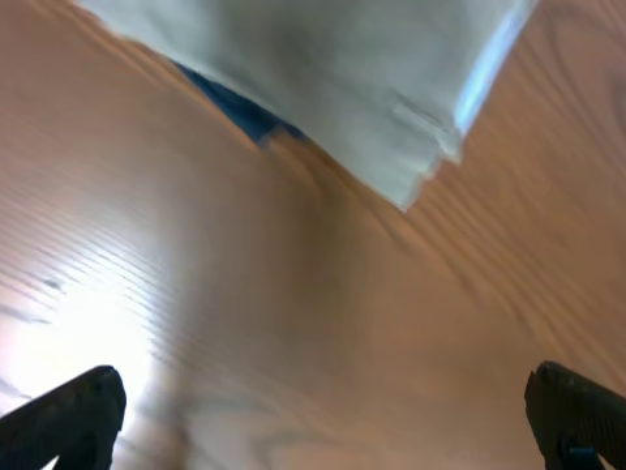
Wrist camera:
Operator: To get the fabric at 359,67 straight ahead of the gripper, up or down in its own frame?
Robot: up
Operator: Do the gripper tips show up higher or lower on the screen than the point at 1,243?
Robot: lower
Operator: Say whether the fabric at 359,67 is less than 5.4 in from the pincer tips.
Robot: no
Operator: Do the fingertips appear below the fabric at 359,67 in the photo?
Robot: yes
